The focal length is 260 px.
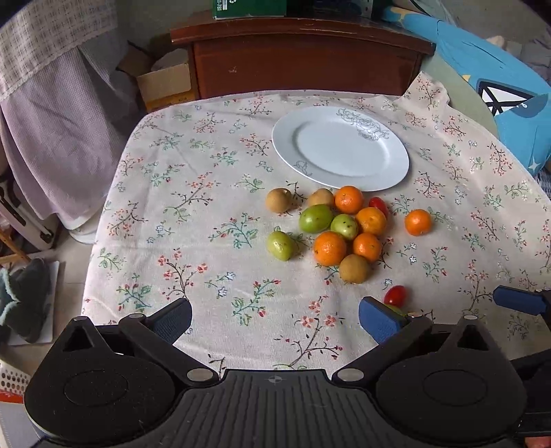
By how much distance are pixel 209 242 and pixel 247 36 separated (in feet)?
1.11

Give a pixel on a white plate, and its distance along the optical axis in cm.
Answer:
(340, 149), 35.1 cm

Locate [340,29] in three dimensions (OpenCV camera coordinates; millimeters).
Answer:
(106, -350, 314)

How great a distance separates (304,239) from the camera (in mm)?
267

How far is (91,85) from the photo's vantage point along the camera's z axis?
348 millimetres

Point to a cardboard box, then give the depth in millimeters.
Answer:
(165, 85), 463 millimeters

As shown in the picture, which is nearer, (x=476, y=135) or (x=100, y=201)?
(x=476, y=135)

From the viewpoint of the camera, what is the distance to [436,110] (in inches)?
15.34

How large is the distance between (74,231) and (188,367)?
81.8cm

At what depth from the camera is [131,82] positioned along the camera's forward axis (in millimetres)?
433

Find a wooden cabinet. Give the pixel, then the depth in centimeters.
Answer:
(303,58), 37.2 centimeters

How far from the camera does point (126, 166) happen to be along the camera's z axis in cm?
32.6

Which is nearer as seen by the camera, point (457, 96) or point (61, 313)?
point (457, 96)

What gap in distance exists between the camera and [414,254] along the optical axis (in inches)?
10.13

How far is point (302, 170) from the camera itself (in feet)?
1.01

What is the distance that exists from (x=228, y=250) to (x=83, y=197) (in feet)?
1.63

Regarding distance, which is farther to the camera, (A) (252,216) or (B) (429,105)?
(B) (429,105)

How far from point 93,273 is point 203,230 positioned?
0.460 feet

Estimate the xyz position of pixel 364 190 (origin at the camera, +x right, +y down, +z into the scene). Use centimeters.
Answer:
(10.5, -5.8, 29.3)

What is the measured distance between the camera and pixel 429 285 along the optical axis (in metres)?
0.23
